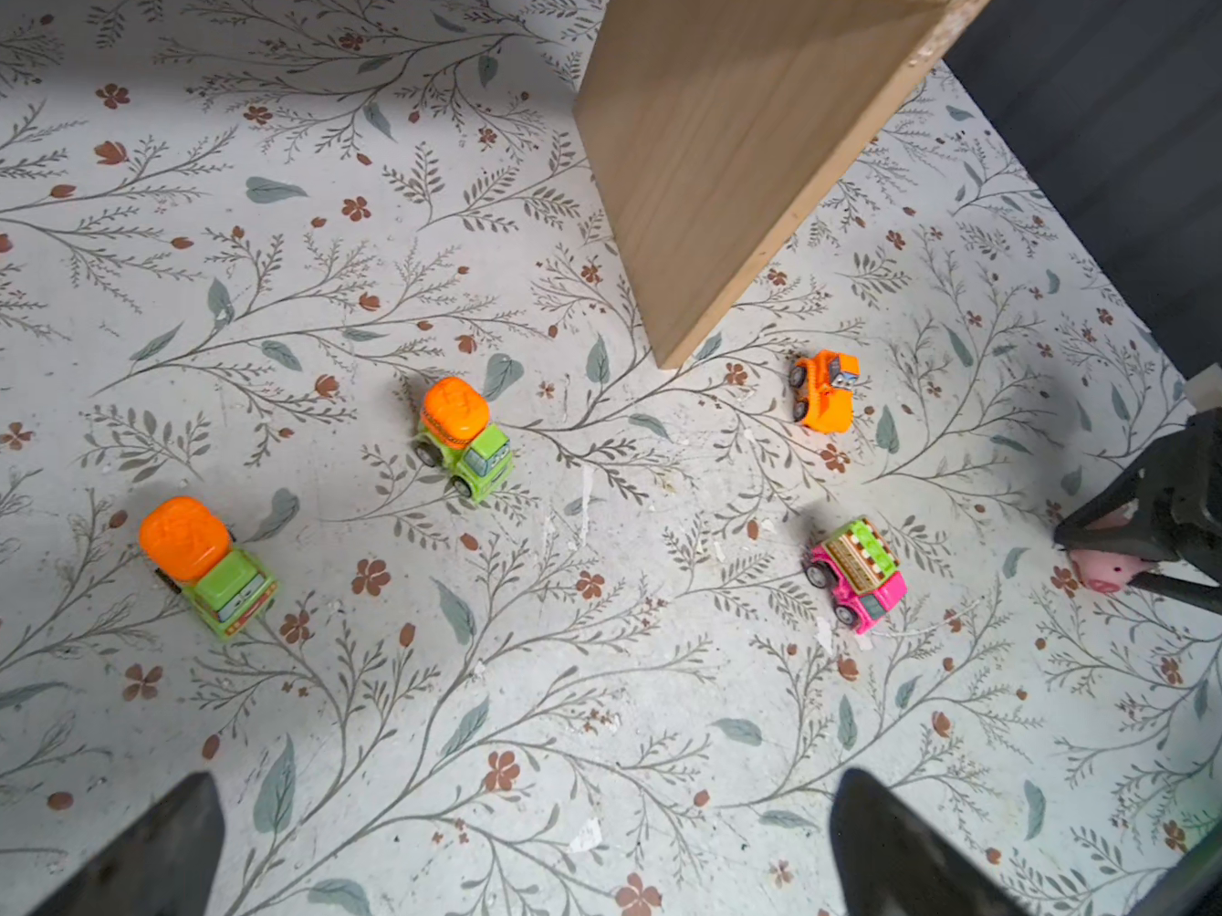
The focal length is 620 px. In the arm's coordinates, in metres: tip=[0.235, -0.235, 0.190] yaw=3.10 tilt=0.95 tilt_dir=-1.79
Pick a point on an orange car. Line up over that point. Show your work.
Orange car: pixel (824, 392)
Spot straight below the gripper: (415, 797)
Error right in the picture ≈ 0.222 m
Error up in the picture ≈ 0.195 m
Picture right, in the arm's axes = (cos(yaw), sin(yaw)) = (cos(3.10), sin(3.10)) = (-0.999, 0.042)
Picture up, in the arm's axes = (-sin(yaw), cos(yaw)) = (-0.042, -0.999)
Move = error right * picture right + error up * picture up = 0.222 * (-0.999, 0.042) + 0.195 * (-0.042, -0.999) = (-0.230, -0.185) m
New position = tip + move = (0.235, -0.235) + (-0.230, -0.185) = (0.005, -0.420) m
Length of the move = sqrt((-0.230)^2 + (-0.185)^2) = 0.295 m
Lined up to begin with (within 0.02 m)? 0.295 >= 0.02, so no
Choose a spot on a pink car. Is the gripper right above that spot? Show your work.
Pink car: pixel (854, 575)
Spot straight below the gripper: (415, 797)
Error right in the picture ≈ 0.212 m
Error up in the picture ≈ 0.092 m
Picture right, in the arm's axes = (cos(yaw), sin(yaw)) = (cos(3.10), sin(3.10)) = (-0.999, 0.042)
Picture up, in the arm's axes = (-sin(yaw), cos(yaw)) = (-0.042, -0.999)
Move = error right * picture right + error up * picture up = 0.212 * (-0.999, 0.042) + 0.092 * (-0.042, -0.999) = (-0.216, -0.083) m
New position = tip + move = (0.235, -0.235) + (-0.216, -0.083) = (0.019, -0.318) m
Length of the move = sqrt((-0.216)^2 + (-0.083)^2) = 0.231 m
Lined up (within 0.02 m)? 0.231 >= 0.02, so no
